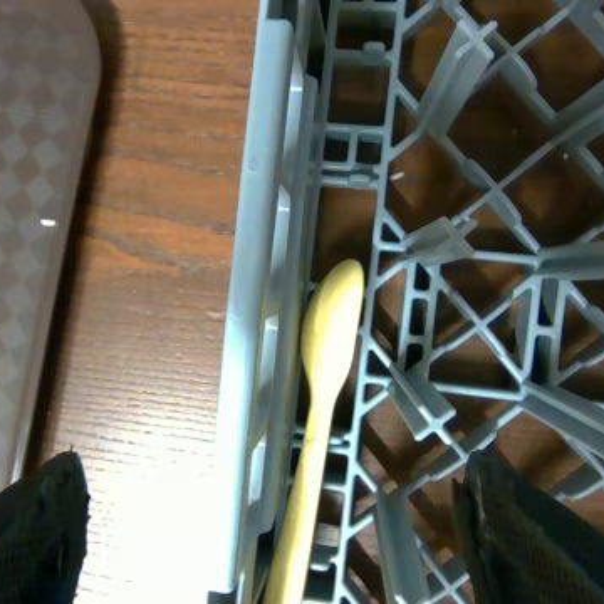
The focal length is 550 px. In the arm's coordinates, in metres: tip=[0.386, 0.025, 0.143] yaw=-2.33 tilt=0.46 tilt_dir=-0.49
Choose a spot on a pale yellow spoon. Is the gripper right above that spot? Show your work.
Pale yellow spoon: pixel (328, 341)
Spot straight below the gripper: (306, 391)
Error right in the image: about 0.008 m
Error up in the image: about 0.020 m
Image right, in the arm's axes = (cos(yaw), sin(yaw)) = (cos(-2.33), sin(-2.33)) = (-0.688, -0.725)
Image up, in the arm's axes = (-sin(yaw), cos(yaw)) = (0.725, -0.688)
Move = error right * image right + error up * image up = 0.008 * (-0.688, -0.725) + 0.020 * (0.725, -0.688) = (0.009, -0.020) m
Target = tip + move = (0.386, 0.025) + (0.009, -0.020) = (0.395, 0.005) m
Length of the move = sqrt(0.009^2 + (-0.020)^2) = 0.022 m
Lined up (within 0.02 m)? 0.022 >= 0.02, so no
